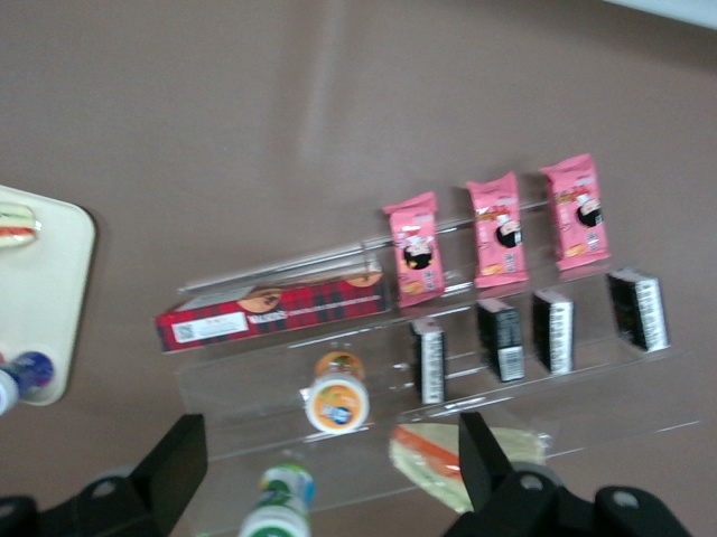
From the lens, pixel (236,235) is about 536 millimetres away.
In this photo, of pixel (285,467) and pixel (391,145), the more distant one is pixel (391,145).
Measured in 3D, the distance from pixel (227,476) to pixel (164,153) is 426 millimetres.
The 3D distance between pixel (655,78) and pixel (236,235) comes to 551 millimetres.
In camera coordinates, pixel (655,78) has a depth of 525 millimetres.
